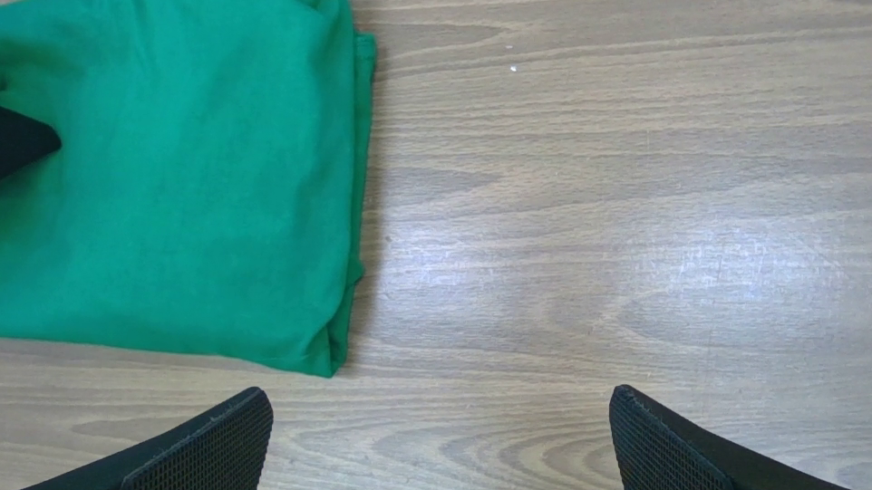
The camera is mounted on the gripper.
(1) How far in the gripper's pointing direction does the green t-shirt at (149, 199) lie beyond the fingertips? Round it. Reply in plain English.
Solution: 15 cm in the pointing direction.
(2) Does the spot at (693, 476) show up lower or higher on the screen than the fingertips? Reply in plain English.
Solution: In the image, the spot at (693, 476) appears lower than the fingertips.
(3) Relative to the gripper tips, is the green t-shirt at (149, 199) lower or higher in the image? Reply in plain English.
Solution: In the image, the green t-shirt at (149, 199) appears higher than the gripper tips.
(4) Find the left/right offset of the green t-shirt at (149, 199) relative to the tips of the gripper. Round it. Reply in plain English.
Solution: Close to 15 cm left.
